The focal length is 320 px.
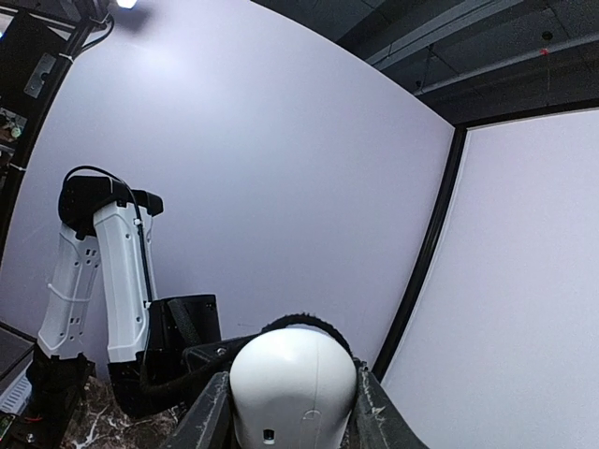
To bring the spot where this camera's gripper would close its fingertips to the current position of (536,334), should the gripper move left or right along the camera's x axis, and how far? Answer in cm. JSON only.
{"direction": "right", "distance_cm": 48.7}

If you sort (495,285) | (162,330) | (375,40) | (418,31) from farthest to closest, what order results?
(375,40), (418,31), (495,285), (162,330)

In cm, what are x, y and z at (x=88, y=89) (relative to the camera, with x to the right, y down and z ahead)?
(-42.7, -28.7, 54.4)

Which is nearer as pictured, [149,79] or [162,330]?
[162,330]

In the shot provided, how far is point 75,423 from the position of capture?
390 millimetres

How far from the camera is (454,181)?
2.834ft

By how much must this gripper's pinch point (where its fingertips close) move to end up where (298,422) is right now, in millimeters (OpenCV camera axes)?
(2, 2, -16)

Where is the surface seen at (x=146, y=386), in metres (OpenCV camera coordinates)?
(-0.140, 0.157, 0.264)

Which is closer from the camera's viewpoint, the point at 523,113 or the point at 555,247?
the point at 555,247

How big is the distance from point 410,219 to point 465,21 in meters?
2.100

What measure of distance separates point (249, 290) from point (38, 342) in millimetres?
453

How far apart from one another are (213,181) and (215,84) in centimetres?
21.3

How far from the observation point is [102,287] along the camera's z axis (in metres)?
0.600

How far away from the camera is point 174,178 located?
63.0cm

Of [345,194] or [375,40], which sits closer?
[345,194]

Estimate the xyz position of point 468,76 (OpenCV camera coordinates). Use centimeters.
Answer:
(172.5, -144.6, 255.5)

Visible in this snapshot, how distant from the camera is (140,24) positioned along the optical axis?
0.563 metres

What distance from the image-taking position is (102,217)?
1.068 ft

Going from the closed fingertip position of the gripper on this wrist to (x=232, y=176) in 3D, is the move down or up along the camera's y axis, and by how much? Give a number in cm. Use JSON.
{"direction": "up", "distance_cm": 15.6}

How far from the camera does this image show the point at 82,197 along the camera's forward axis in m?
0.340

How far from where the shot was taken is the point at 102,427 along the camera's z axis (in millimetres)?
417

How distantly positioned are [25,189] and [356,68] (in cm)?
83.3

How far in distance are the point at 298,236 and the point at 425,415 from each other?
0.543 meters

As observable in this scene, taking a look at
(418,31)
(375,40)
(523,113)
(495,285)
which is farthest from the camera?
(375,40)

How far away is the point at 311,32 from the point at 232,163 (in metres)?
0.392

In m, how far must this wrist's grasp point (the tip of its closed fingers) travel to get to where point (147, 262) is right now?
0.294

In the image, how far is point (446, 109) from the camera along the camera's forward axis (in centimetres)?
332.7
